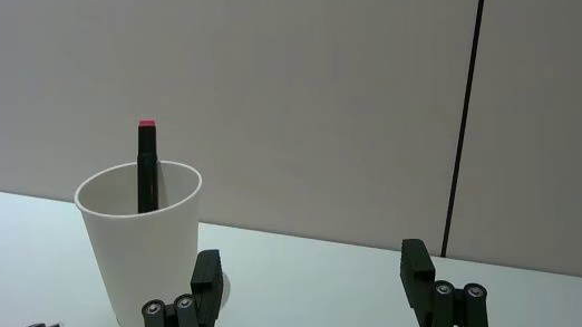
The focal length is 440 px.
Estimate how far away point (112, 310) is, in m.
0.369
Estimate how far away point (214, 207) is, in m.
0.486
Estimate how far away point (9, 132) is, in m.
0.516
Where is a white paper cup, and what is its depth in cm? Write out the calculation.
Pixel: (145, 251)
Edges: (97, 261), (198, 225)
Size in the image = sqrt((198 - 97)^2 + (261 - 225)^2) = 107 px
Actual size ≈ 7.3 cm
Distance from the camera = focal length * actual size / size in the image = 440 * 7.3 / 107 = 30.0 cm
